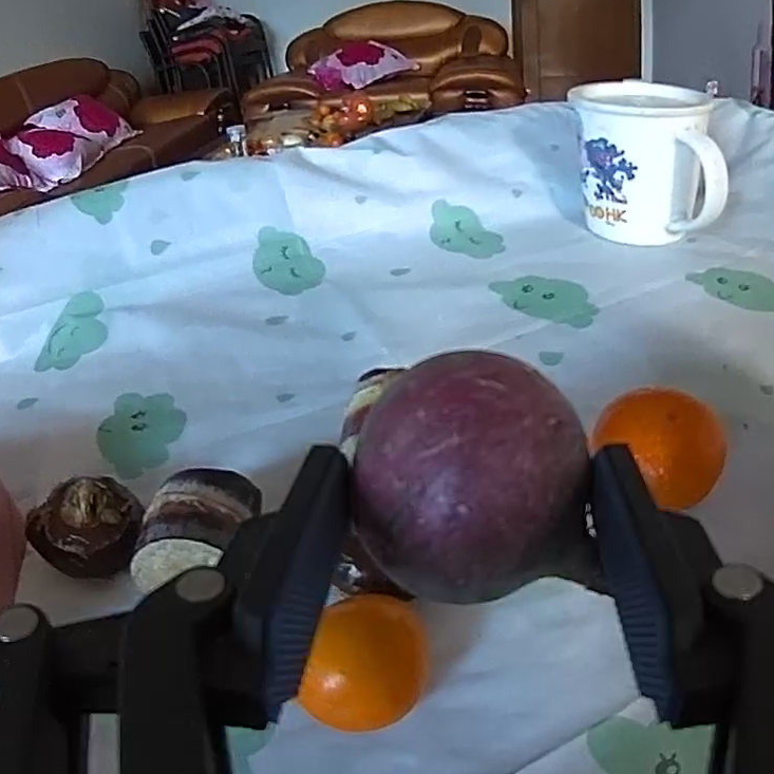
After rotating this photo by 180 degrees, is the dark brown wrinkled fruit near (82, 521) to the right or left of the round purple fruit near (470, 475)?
right
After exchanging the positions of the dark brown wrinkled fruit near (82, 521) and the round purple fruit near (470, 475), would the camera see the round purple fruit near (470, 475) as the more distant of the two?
yes
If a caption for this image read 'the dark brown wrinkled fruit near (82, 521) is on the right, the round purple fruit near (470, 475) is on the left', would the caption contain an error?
yes
